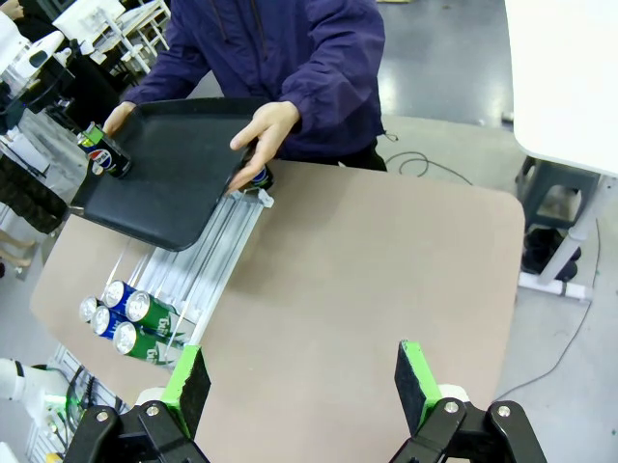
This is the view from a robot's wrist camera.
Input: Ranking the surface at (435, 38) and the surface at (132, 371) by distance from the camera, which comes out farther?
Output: the surface at (435, 38)
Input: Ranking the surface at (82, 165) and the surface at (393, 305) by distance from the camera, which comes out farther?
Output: the surface at (82, 165)
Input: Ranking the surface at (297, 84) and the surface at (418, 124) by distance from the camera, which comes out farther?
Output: the surface at (418, 124)
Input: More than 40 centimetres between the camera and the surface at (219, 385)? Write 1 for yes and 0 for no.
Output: 1
